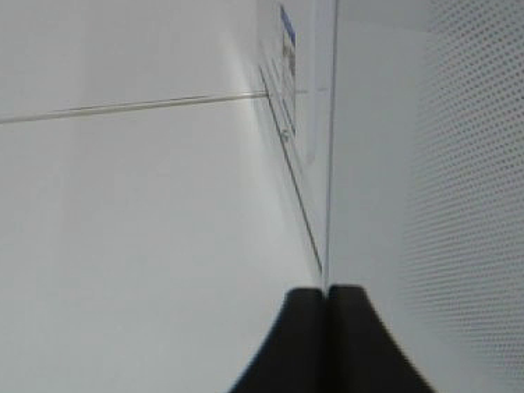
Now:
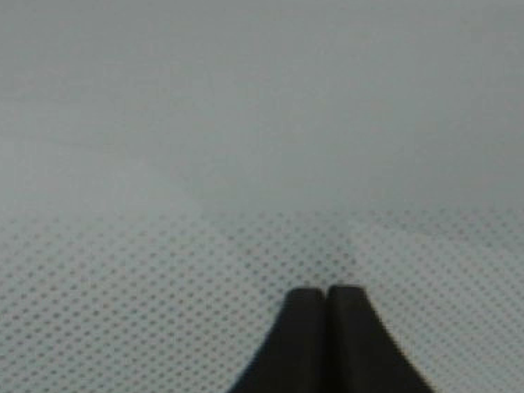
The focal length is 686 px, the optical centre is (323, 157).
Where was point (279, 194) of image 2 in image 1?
out of view
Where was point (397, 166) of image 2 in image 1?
out of view
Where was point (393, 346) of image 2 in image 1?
on the gripper
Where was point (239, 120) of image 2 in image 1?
out of view
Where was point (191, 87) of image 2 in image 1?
out of view
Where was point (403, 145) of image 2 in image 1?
out of view
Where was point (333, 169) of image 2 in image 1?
out of view
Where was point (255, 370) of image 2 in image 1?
on the gripper
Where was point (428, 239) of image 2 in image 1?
out of view
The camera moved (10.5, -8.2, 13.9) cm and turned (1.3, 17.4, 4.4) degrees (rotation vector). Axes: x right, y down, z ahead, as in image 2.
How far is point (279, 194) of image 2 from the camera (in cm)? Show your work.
Match in image 1: out of view, so can't triangulate
Depth ≈ 11.7 cm
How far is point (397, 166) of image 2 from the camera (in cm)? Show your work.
Match in image 1: out of view, so can't triangulate
Depth ≈ 11.7 cm
